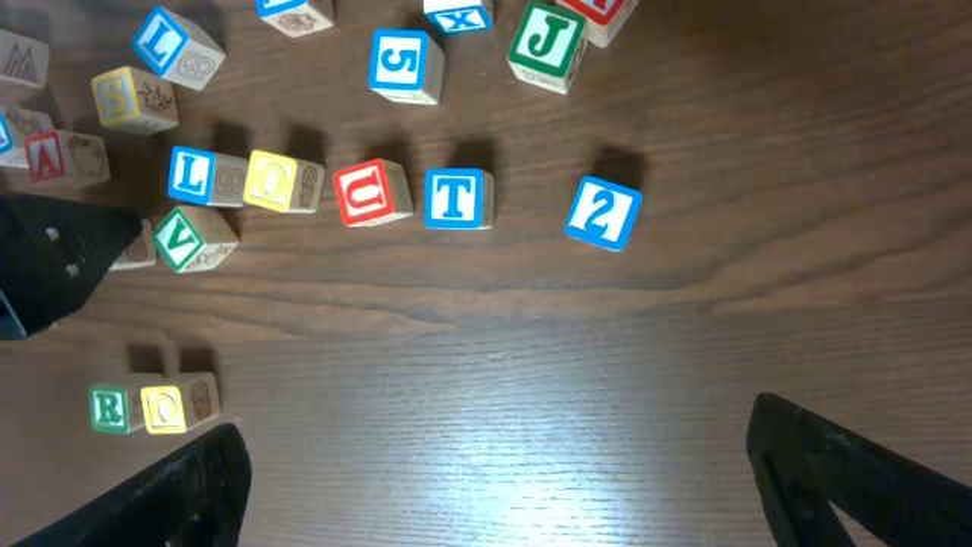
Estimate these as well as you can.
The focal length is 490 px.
(1) Starting a slow upward pan at the bottom of the picture, which would a viewer see before the other: the cube at column 184, row 55 or the wooden block at column 372, row 195?
1: the wooden block
2: the cube
Solution: 1
(2) Suppose a straight sweep across the picture passes the wooden block at column 372, row 195 and then the cube at column 184, row 55. Does it end on the left or right side?
1: right
2: left
Solution: 2
(3) Imagine looking back at the camera from the far side of the scene. Would the wooden block at column 372, row 195 be on your left or right compared to the cube at column 184, row 55?
1: right
2: left
Solution: 2
